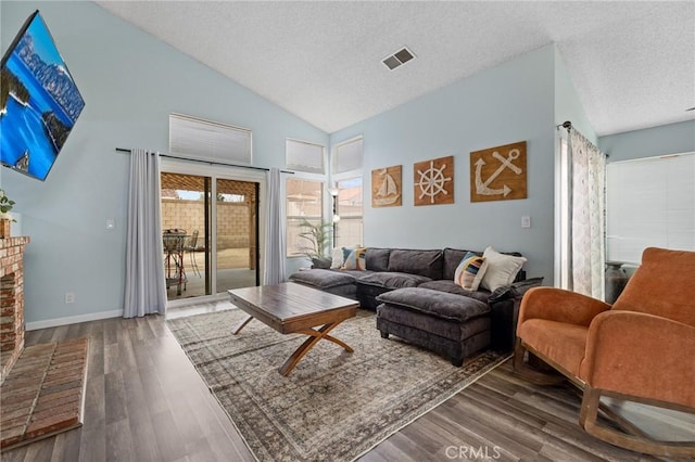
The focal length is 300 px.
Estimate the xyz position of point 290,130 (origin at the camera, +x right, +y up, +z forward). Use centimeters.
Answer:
(-103, 181, 548)

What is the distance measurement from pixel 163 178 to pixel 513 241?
4.70 meters

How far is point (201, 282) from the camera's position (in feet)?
16.0

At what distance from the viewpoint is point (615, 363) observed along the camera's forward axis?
60.5 inches

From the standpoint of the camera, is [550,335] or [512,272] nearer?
[550,335]

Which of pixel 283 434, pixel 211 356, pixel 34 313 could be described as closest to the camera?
pixel 283 434

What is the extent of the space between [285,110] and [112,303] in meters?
3.91

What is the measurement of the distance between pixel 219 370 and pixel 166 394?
39cm

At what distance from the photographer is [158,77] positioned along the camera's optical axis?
415cm

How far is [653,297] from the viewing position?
6.33 feet

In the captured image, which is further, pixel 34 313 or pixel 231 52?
pixel 231 52

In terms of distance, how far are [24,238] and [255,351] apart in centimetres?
234

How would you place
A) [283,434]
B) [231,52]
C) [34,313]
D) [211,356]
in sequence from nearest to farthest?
1. [283,434]
2. [211,356]
3. [34,313]
4. [231,52]

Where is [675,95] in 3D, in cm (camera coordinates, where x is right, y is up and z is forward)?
(369, 152, 342)

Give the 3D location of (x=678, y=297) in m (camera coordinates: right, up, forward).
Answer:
(1.99, -0.40, 1.83)

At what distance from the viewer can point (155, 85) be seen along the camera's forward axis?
4.13 m

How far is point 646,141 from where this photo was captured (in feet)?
13.9

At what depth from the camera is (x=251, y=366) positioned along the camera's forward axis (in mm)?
2441

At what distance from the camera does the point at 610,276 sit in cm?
425

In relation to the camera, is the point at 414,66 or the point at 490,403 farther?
the point at 414,66

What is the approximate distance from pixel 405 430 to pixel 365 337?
1388 millimetres

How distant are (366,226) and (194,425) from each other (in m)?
4.01

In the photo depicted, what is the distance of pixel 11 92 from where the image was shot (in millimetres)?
1932
